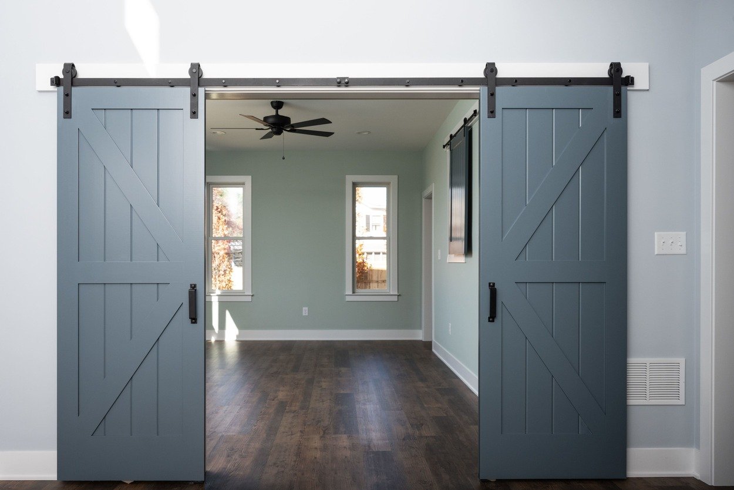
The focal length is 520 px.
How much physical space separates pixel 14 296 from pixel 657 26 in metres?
3.62

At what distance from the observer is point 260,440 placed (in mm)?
3314

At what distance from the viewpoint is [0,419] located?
8.85 feet

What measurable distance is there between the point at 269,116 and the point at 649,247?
3.60 meters

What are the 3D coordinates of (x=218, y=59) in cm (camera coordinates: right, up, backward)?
(-76, 95, -268)

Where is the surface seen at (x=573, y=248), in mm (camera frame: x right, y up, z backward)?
(1063, -17, -2691)

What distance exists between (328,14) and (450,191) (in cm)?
297

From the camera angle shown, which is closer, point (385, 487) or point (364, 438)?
point (385, 487)

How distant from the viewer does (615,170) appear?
270 cm

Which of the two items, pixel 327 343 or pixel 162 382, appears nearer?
pixel 162 382

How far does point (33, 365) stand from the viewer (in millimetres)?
2703

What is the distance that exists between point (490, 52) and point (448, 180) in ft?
9.46

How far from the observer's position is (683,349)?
276 centimetres

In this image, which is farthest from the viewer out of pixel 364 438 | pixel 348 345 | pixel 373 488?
pixel 348 345

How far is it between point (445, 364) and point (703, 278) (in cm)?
338

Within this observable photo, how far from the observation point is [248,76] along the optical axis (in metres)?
2.67

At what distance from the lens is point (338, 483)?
8.81 feet

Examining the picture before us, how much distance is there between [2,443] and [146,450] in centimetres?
77

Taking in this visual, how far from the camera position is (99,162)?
2.64 m

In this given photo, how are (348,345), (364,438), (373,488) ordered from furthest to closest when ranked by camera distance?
(348,345)
(364,438)
(373,488)

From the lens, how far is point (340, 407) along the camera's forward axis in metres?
4.05

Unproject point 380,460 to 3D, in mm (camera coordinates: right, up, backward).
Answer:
(79, -1225, -2984)
